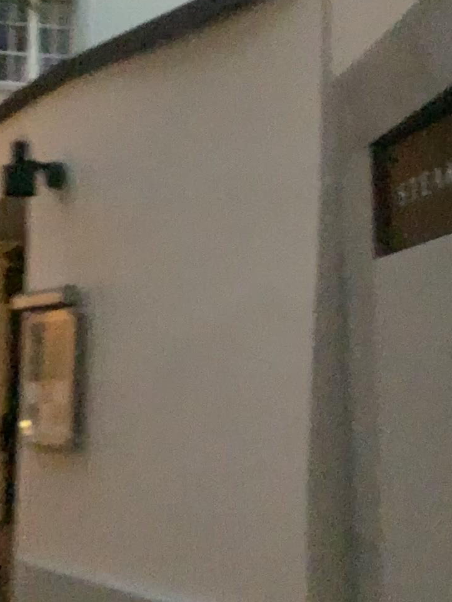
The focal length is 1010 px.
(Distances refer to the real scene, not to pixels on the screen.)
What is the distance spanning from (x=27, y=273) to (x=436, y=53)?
89.8 inches

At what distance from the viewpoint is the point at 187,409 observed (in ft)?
10.2

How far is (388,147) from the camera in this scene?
2.38 meters

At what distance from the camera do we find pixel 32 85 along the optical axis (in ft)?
13.4

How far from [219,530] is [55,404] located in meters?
1.02

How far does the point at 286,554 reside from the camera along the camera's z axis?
8.80 ft

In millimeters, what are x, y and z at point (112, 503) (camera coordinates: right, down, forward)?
(-380, 675, 3412)

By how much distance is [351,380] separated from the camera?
102 inches

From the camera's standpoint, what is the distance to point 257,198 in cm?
296

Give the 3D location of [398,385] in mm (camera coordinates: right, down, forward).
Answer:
(386, 189, 2250)

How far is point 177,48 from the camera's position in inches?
131

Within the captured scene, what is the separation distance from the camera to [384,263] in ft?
7.69

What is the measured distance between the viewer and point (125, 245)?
137 inches

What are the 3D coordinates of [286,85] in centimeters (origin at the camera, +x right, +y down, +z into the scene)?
(17, -62, 289)
